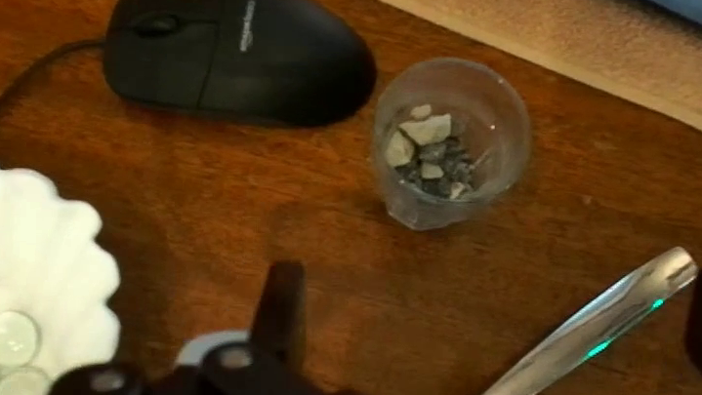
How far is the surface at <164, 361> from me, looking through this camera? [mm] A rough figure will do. 261 mm.
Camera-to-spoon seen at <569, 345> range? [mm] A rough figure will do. 268 mm.
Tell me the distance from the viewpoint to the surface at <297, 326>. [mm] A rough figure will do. 136 mm.
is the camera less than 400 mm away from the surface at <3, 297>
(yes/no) Yes.
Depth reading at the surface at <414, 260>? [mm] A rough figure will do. 280 mm.
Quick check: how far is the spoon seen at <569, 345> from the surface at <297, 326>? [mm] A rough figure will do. 164 mm.
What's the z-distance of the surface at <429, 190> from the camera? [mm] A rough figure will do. 257 mm.
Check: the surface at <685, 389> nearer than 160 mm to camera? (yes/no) No.
